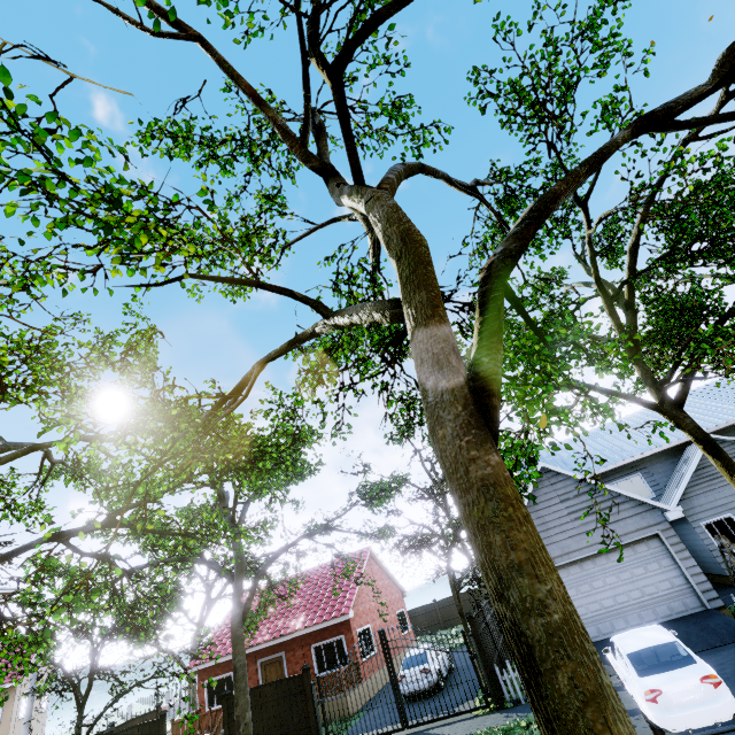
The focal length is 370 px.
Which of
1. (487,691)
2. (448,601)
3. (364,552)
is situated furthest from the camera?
(448,601)

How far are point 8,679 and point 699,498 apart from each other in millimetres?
44802

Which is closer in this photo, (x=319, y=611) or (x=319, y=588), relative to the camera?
(x=319, y=611)

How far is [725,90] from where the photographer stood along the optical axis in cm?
944

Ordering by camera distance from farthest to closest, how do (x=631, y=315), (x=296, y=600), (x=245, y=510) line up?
(x=296, y=600), (x=245, y=510), (x=631, y=315)

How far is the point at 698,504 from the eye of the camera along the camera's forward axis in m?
17.2

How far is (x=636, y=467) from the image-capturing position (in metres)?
21.1

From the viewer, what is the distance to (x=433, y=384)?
9.62ft

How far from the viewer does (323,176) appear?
20.3ft

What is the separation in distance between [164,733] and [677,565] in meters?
21.1

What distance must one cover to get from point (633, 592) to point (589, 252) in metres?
12.1

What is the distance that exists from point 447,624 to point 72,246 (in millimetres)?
38329

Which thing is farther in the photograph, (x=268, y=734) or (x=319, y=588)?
(x=319, y=588)

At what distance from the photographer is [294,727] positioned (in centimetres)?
1354

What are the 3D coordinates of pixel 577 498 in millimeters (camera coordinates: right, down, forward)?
(8479, 5320, 14867)

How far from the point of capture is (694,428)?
10.4m

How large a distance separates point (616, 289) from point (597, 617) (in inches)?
456

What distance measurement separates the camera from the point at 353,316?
4758mm

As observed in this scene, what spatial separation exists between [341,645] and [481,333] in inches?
856

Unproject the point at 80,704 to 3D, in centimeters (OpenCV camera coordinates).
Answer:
(-1074, 1263, 1377)

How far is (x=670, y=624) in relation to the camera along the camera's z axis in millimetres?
12172

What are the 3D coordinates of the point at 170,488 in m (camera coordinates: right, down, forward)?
(-4.82, 2.96, 8.99)

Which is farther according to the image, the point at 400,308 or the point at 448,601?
the point at 448,601
